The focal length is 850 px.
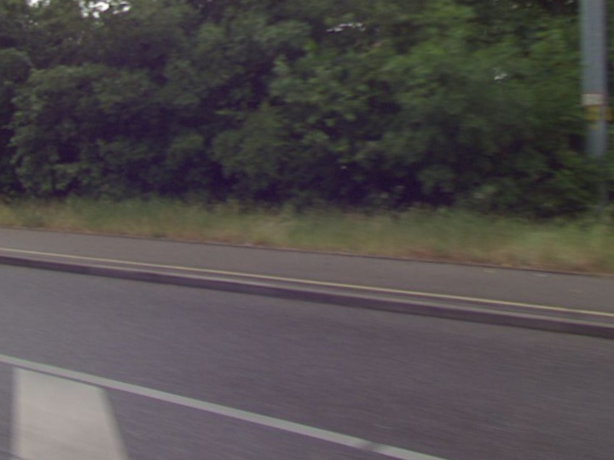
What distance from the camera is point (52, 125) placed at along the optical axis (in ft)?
53.6

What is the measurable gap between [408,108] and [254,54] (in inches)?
144

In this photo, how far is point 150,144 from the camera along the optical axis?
50.7 ft

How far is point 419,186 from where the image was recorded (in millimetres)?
14542

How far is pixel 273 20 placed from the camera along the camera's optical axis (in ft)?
50.9

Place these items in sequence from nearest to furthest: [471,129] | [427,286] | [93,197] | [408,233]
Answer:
[427,286] < [408,233] < [471,129] < [93,197]

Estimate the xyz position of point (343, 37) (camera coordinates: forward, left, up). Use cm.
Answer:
(1479, -61, 321)

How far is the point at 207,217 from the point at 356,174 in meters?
2.43

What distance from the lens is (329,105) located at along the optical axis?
13757 mm

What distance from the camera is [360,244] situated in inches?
463

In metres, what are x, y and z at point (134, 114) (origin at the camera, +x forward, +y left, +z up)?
(15.07, 3.10, 2.02)

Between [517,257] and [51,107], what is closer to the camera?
[517,257]

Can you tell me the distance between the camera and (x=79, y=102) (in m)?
16.0

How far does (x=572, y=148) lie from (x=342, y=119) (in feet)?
11.7

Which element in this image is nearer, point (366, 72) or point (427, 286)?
point (427, 286)

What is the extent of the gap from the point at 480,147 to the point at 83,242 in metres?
6.01

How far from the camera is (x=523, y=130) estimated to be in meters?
13.6

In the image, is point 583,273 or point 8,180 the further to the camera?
point 8,180

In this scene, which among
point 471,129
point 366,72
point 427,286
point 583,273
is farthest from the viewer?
point 366,72

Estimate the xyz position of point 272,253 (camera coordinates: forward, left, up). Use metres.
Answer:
(11.52, 0.48, -0.30)

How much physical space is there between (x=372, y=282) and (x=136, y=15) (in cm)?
769

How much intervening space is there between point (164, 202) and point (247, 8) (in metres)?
3.86

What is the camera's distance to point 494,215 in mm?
11572
